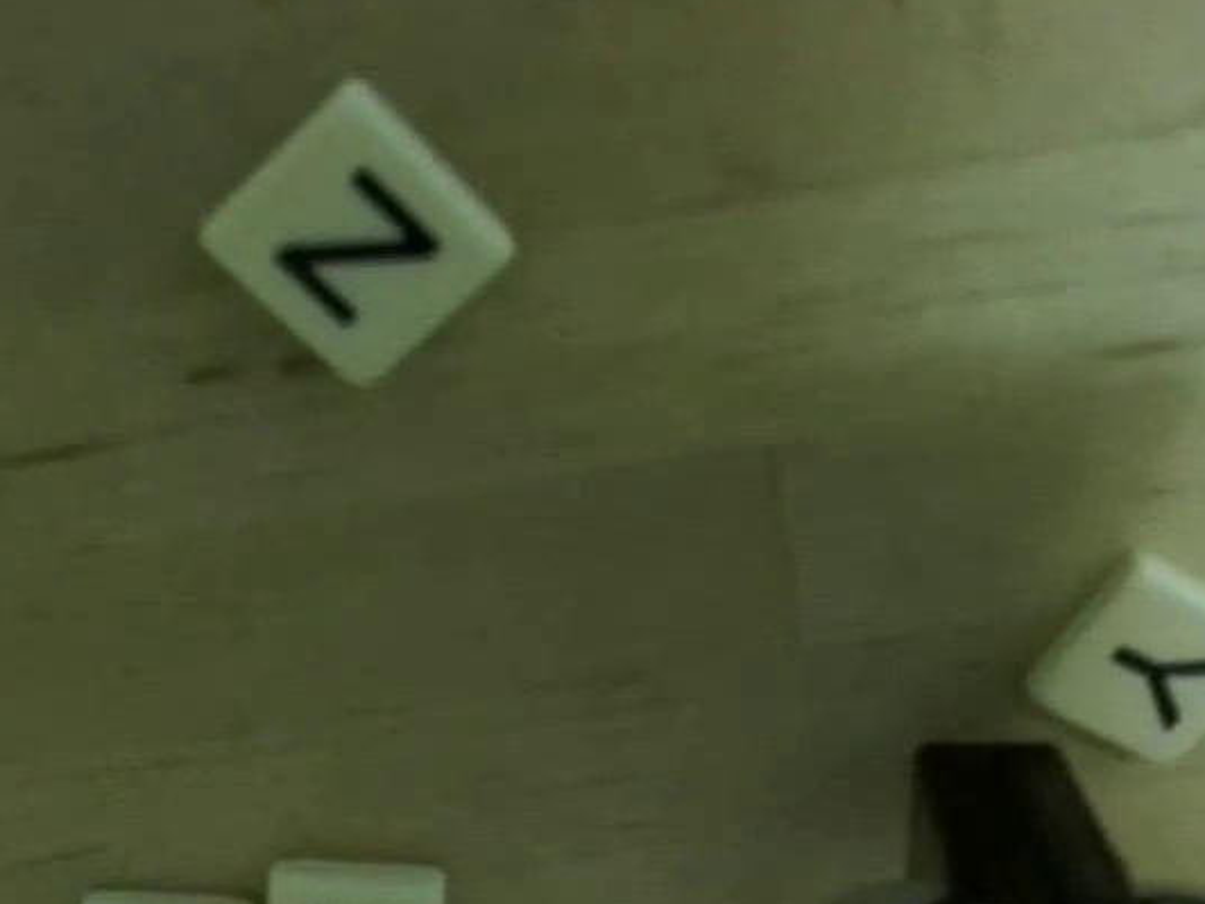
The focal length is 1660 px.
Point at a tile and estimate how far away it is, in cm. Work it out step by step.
Location: (352, 234)
Opposite edges: (275, 155), (443, 323)
Size in pixels = √((443 − 275)² + (323 − 155)²) = 238 px
Actual size ≈ 1.8 cm
Distance = focal length × actual size / size in pixels = 1660 × 1.8 / 238 = 12.6 cm
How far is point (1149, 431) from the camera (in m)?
0.152
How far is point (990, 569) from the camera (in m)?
0.161
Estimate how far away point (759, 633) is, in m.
0.164
